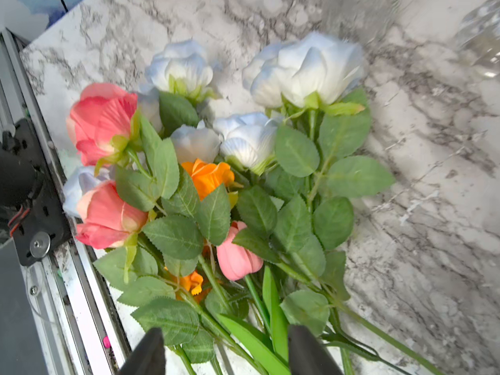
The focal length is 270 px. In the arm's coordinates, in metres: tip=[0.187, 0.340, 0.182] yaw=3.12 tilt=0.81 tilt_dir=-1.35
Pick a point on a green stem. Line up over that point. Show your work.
Green stem: pixel (214, 361)
Where the gripper would land: (259, 312)
Offset right in the picture ~ -0.048 m
Offset up in the picture ~ -0.045 m
Picture right, in the arm's axes = (cos(yaw), sin(yaw)) = (cos(3.12), sin(3.12)) = (-1.000, 0.022)
Picture up, in the arm's axes = (-sin(yaw), cos(yaw)) = (-0.022, -1.000)
Move = offset right * picture right + offset up * picture up = -0.048 * (-1.000, 0.022) + (-0.045) * (-0.022, -1.000) = (0.049, 0.044) m
New position = tip + move = (0.187, 0.340) + (0.049, 0.044) = (0.236, 0.384) m
Distance to move = sqrt(0.049**2 + 0.044**2) = 0.066 m
Lined up before the move (within 0.02 m)? 0.066 >= 0.02, so no
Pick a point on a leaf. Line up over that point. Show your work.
Leaf: pixel (166, 314)
Where the gripper would land: (259, 312)
Offset right in the picture ~ -0.085 m
Offset up in the picture ~ -0.005 m
Picture right, in the arm's axes = (cos(yaw), sin(yaw)) = (cos(3.12), sin(3.12)) = (-1.000, 0.022)
Picture up, in the arm's axes = (-sin(yaw), cos(yaw)) = (-0.022, -1.000)
Move = offset right * picture right + offset up * picture up = -0.085 * (-1.000, 0.022) + (-0.005) * (-0.022, -1.000) = (0.085, 0.003) m
New position = tip + move = (0.187, 0.340) + (0.085, 0.003) = (0.272, 0.343) m
Distance to move = sqrt(0.085**2 + 0.003**2) = 0.085 m
Lined up before the move (within 0.02 m)? 0.085 >= 0.02, so no
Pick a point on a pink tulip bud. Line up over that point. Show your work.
Pink tulip bud: pixel (240, 261)
Where the gripper would land: (259, 312)
Offset right in the picture ~ -0.012 m
Offset up in the picture ~ 0.036 m
Picture right, in the arm's axes = (cos(yaw), sin(yaw)) = (cos(3.12), sin(3.12)) = (-1.000, 0.022)
Picture up, in the arm's axes = (-sin(yaw), cos(yaw)) = (-0.022, -1.000)
Move = offset right * picture right + offset up * picture up = -0.012 * (-1.000, 0.022) + 0.036 * (-0.022, -1.000) = (0.011, -0.036) m
New position = tip + move = (0.187, 0.340) + (0.011, -0.036) = (0.198, 0.304) m
Distance to move = sqrt(0.011**2 + (-0.036)**2) = 0.038 m
Lined up before the move (within 0.02 m)? 0.038 >= 0.02, so no
